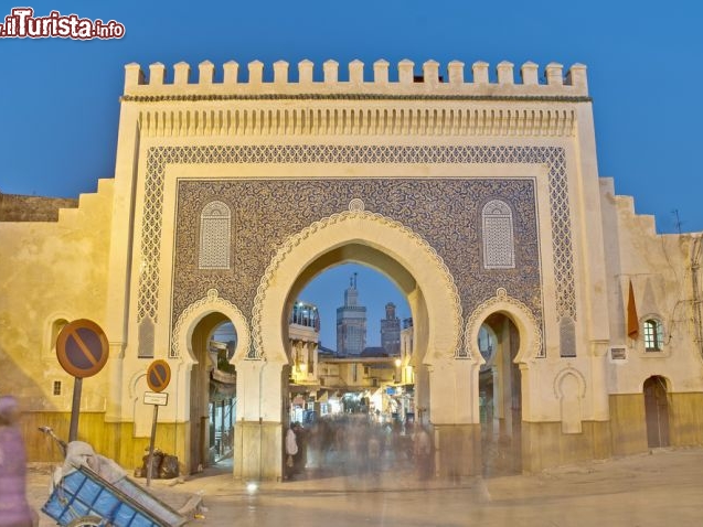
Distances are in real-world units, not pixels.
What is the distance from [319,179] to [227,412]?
990 cm

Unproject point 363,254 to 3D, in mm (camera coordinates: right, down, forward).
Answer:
(262, -203, 15569)

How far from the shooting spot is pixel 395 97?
13.7m

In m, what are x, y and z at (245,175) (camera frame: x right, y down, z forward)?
(-2.01, -1.66, 13.72)

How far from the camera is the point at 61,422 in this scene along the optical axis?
43.5ft

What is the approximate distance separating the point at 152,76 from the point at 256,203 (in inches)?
128

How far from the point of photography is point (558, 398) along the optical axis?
43.1 ft

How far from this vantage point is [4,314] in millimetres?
13568

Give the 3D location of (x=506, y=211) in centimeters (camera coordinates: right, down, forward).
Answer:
(293, -100, 1370)

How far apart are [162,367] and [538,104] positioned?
8.69m

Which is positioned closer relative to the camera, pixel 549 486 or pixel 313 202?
pixel 549 486

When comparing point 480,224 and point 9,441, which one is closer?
point 9,441

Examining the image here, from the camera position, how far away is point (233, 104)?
13711 millimetres

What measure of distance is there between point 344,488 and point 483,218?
5.54 metres

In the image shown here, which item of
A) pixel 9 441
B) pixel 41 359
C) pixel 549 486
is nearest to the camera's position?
pixel 9 441

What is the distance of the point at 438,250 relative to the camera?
13.5 m

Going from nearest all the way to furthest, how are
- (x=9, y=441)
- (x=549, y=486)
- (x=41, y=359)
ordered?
1. (x=9, y=441)
2. (x=549, y=486)
3. (x=41, y=359)

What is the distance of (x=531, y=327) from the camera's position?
13.3 meters

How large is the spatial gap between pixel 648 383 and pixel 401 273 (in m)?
5.49

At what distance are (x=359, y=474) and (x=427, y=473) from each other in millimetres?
1509

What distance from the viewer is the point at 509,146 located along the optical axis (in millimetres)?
13925

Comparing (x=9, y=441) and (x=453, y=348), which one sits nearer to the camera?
(x=9, y=441)

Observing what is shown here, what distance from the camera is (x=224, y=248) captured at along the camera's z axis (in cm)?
1349
